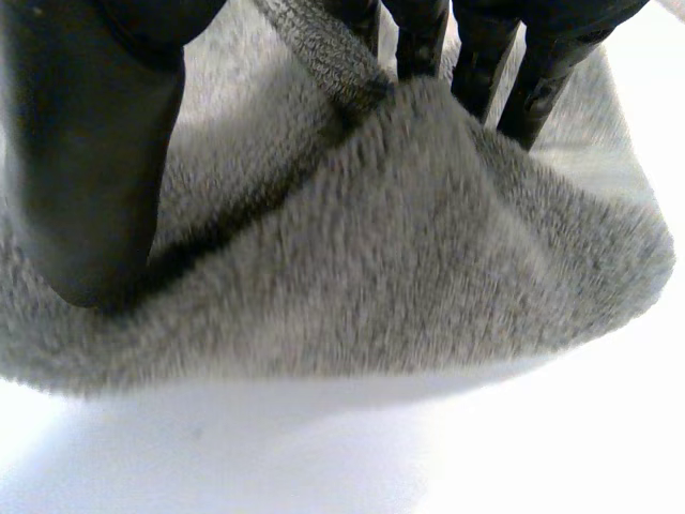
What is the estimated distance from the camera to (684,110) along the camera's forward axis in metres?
0.40

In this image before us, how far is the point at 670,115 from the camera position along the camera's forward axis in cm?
38.6

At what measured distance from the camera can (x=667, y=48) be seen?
0.47m

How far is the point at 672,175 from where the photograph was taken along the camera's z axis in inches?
13.02

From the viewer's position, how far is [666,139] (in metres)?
0.36
